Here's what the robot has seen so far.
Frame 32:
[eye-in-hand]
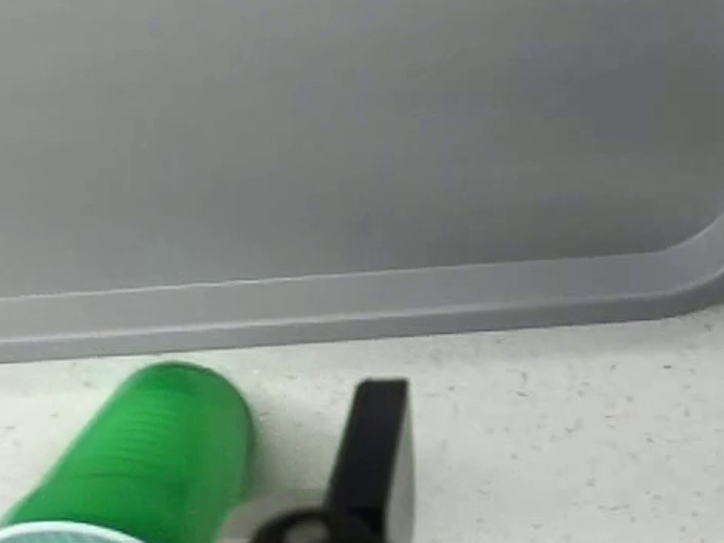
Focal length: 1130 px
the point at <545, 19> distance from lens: 37.4 cm.
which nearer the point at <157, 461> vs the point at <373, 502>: The point at <373, 502>.
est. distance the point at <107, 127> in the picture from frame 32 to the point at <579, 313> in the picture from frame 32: 18.2 cm.
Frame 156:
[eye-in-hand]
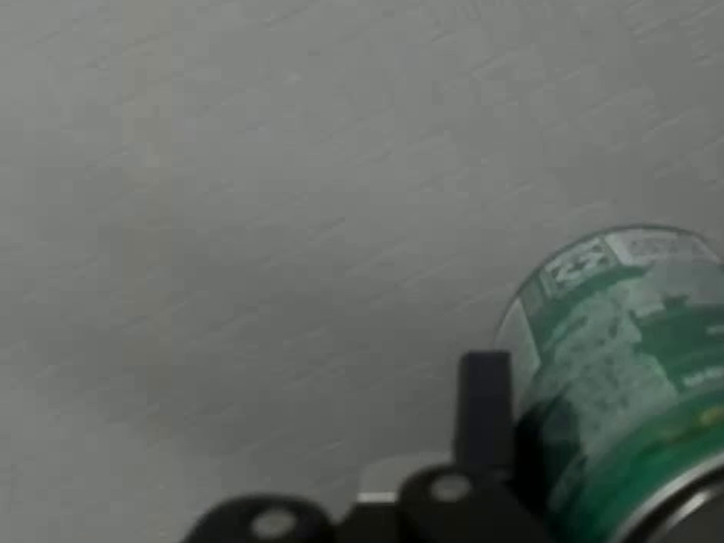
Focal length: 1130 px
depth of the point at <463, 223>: 22.7 cm.
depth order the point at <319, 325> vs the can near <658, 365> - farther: The point at <319, 325>.
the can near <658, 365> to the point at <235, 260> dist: 11.2 cm.
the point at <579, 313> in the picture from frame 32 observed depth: 41.6 cm.
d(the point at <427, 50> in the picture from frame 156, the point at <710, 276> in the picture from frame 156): 7.9 cm.
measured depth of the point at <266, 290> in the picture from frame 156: 23.5 cm.
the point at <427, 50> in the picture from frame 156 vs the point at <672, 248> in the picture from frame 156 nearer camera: The point at <672, 248> in the picture from frame 156.
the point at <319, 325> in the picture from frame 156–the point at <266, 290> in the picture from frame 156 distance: 1.3 cm.
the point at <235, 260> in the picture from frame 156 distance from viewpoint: 23.4 cm.
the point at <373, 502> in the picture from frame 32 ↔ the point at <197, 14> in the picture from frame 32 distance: 29.3 cm.
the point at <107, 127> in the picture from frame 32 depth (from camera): 41.6 cm.
